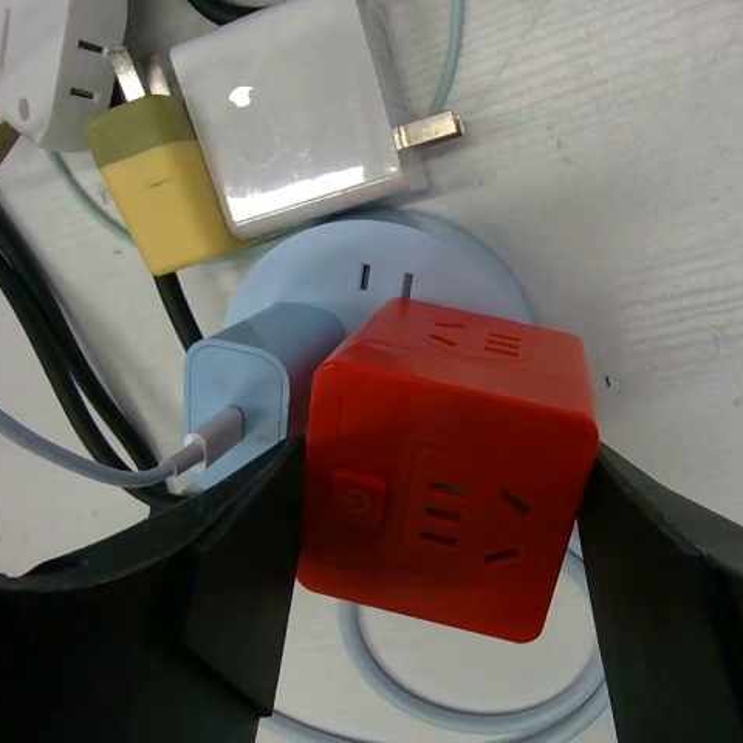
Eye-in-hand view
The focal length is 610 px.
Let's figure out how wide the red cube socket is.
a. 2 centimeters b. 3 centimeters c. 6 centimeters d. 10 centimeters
c
